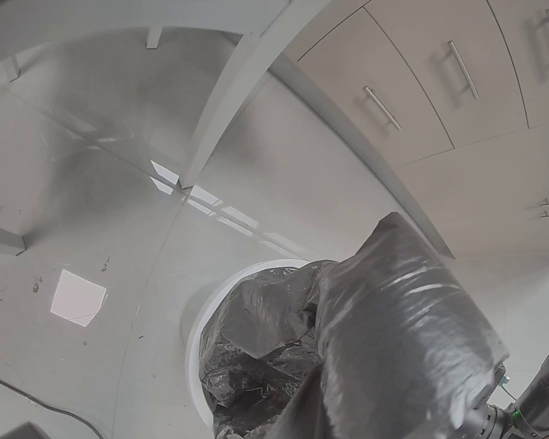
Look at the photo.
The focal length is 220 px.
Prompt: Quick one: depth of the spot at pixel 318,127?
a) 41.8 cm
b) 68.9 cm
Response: b

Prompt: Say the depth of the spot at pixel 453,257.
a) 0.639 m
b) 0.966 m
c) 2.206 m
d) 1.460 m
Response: b

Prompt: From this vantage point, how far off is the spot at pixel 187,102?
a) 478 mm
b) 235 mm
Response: a

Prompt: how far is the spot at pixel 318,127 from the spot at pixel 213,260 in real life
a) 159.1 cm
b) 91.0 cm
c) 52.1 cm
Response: c

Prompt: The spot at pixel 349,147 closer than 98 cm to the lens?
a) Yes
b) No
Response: a

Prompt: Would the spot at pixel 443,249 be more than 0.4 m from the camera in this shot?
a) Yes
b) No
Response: a

